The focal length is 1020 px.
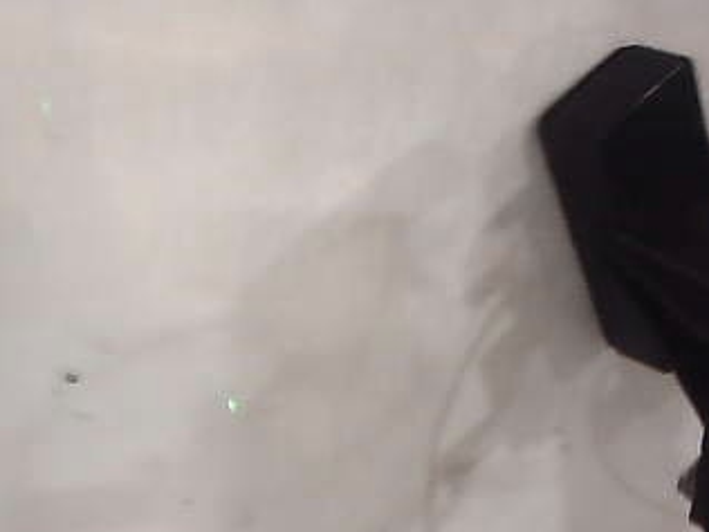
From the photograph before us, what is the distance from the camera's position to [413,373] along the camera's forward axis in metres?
0.385

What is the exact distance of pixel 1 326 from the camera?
28.4 centimetres

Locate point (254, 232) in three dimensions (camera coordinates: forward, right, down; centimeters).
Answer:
(32.2, -3.2, -1.1)

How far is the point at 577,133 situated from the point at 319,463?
149mm

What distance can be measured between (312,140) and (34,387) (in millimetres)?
115

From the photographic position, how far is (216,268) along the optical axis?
12.56 inches

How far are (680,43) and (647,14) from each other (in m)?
0.023

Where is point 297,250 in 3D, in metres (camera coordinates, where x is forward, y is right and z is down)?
(0.334, -0.019, -0.005)

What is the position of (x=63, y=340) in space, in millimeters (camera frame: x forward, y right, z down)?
(297, -87, 22)

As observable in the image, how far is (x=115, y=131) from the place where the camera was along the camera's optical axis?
0.283m

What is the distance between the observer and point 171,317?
31.6cm

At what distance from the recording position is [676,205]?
0.386 meters

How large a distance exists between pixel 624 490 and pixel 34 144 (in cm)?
32.7

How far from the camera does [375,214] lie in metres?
0.347

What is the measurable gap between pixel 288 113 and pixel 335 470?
0.142 meters

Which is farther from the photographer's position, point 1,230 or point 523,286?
point 523,286

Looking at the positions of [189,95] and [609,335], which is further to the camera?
[609,335]

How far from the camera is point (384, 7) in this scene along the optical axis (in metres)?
0.318

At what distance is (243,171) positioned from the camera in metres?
0.311

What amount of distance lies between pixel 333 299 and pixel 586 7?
0.134m

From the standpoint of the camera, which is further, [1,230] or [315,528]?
[315,528]
